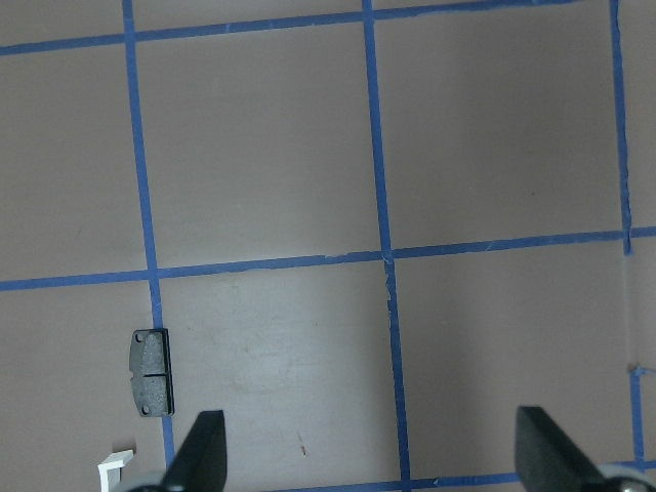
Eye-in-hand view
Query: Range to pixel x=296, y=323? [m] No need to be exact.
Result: Estimated at 0.48 m.
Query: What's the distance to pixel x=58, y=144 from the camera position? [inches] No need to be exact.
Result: I'd say 19 in.
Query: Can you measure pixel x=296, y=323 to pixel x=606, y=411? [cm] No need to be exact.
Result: Estimated: 33 cm.
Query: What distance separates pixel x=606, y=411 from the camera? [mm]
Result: About 485 mm from the camera.
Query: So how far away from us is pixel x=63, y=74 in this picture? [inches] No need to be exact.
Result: Roughly 19 in from the viewpoint.
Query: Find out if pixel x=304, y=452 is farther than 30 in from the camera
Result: No.
